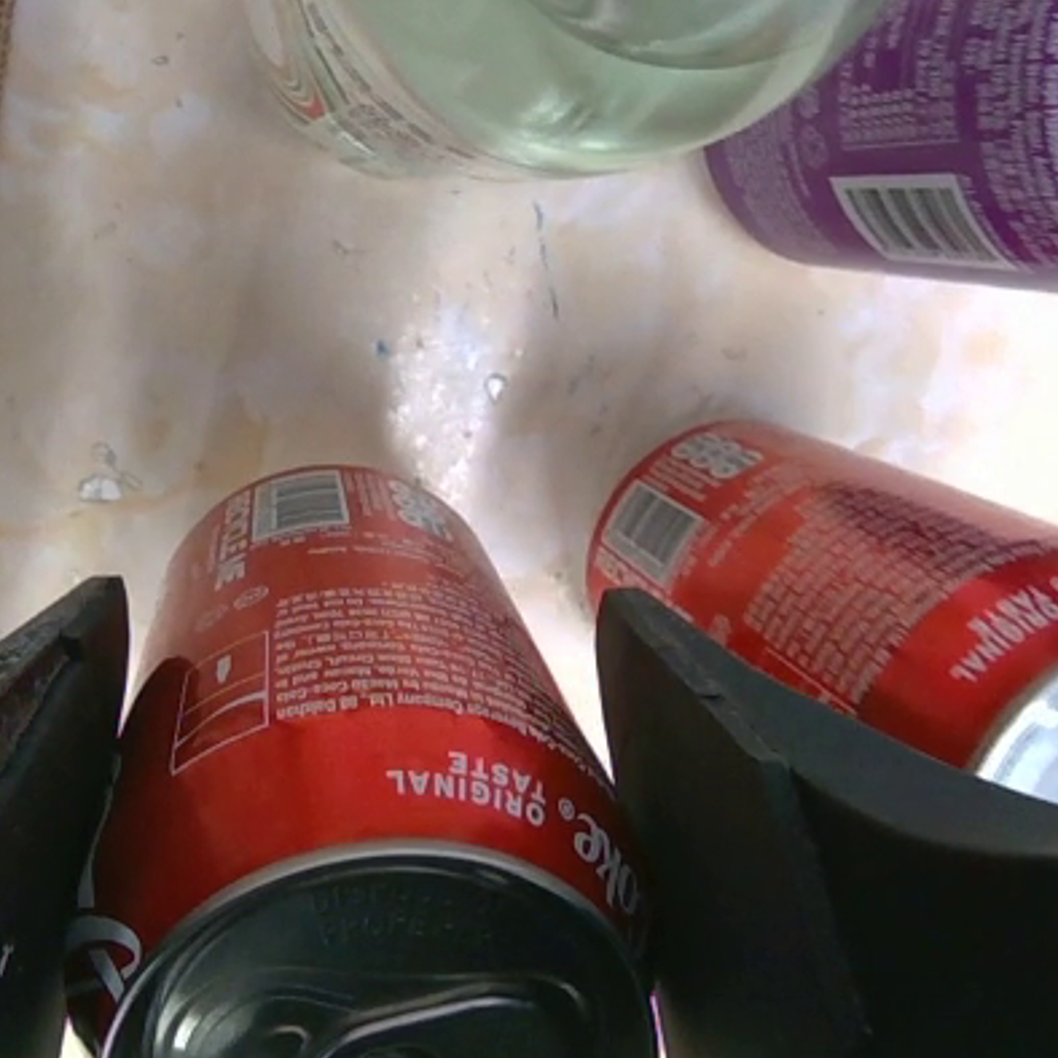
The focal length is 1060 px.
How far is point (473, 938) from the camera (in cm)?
9.4
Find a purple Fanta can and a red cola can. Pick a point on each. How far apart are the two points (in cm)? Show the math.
Purple Fanta can: at (1043, 122), depth ≈ 12.9 cm
Red cola can: at (363, 887), depth ≈ 9.1 cm
Gap across the image ≈ 11.5 cm
Depth gap = 12.9 − 9.1 = 3.8 cm
Straight-line distance = √(gap across the image² + depth gap²) = √(11.5² + 3.8²) = 12.1 cm
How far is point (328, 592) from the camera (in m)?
0.130
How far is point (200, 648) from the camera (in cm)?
12.9
